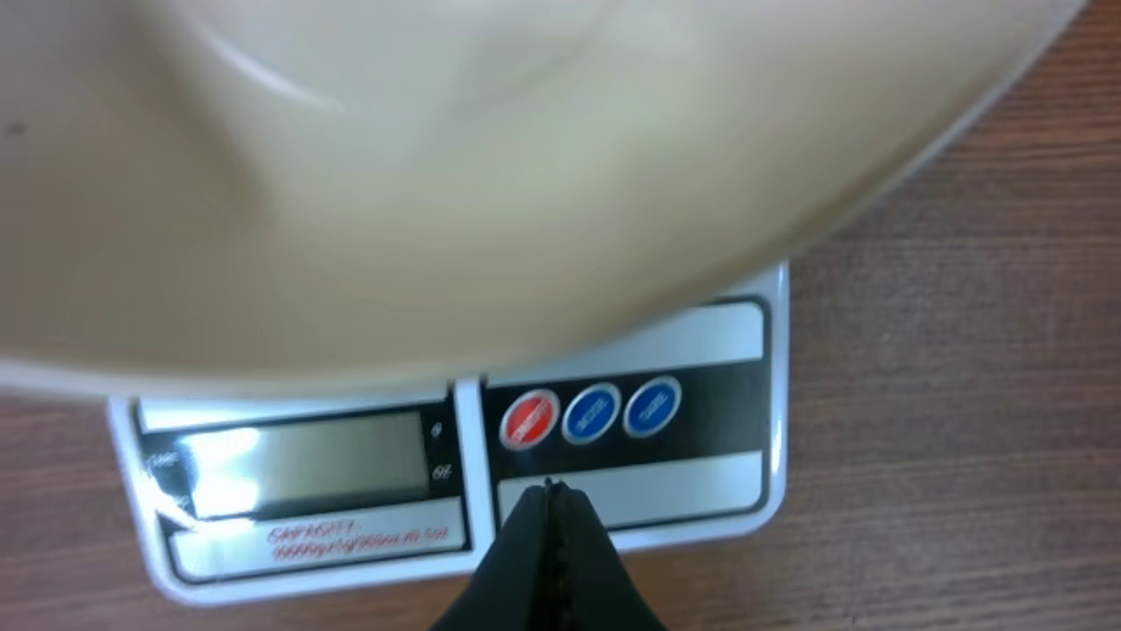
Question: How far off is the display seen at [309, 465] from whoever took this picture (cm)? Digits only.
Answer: 12.7

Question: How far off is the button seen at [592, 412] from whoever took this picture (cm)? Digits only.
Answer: 13.2

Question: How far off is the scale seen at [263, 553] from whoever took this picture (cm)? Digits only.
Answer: 12.9

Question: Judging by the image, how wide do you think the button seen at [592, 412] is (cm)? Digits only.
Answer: 1.1

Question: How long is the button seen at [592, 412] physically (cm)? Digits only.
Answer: 1.6

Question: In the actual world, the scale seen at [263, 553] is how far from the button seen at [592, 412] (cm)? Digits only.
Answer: 8.2

